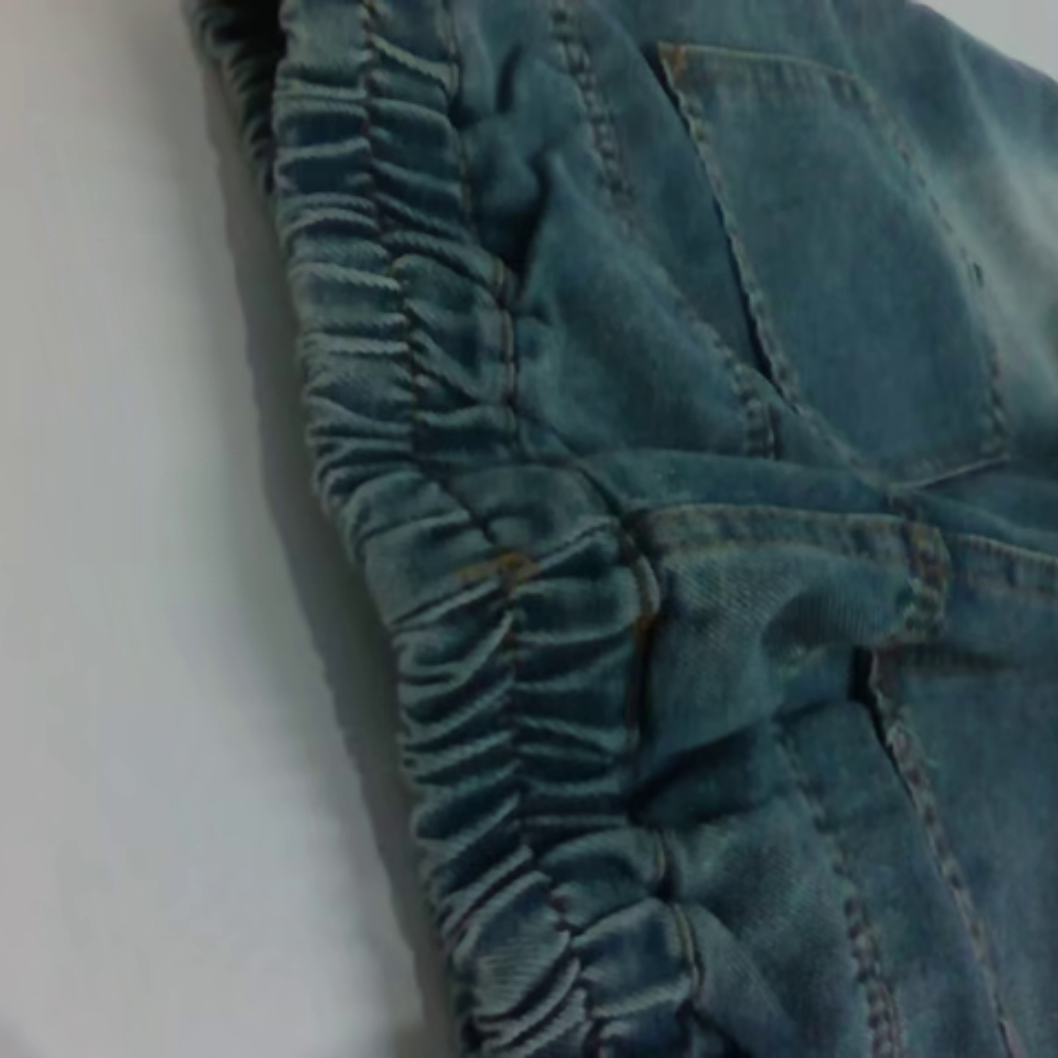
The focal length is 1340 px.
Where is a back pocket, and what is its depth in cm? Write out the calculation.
Location: (856, 274)
Edges: (783, 58), (926, 479)
Size in pixels = sqrt((926 - 783)^2 + (479 - 58)^2) = 445 px
True size: about 12.4 cm
Distance from the camera = focal length * true size / size in pixels = 1340 * 12.4 / 445 = 37.3 cm
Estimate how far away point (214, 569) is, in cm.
23.4
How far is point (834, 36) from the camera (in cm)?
40.7
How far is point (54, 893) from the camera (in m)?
0.20
